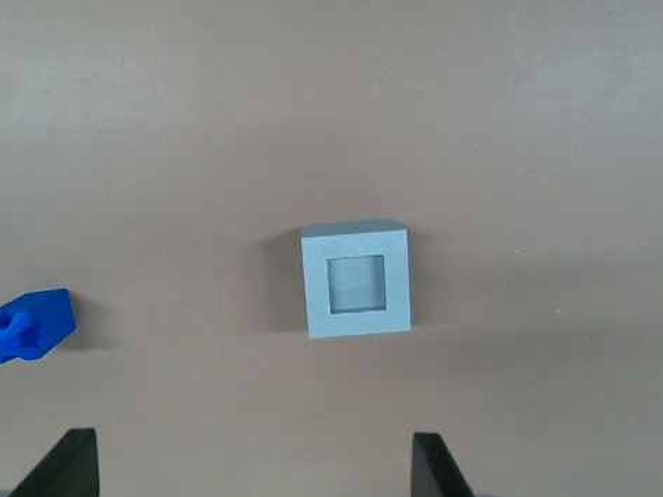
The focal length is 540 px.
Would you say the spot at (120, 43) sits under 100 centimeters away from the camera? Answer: yep
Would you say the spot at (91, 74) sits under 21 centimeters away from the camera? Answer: nope
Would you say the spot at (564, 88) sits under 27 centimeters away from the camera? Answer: nope
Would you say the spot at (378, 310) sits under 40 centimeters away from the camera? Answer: nope
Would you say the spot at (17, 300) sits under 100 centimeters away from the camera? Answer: yep
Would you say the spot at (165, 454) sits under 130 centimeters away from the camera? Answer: yep
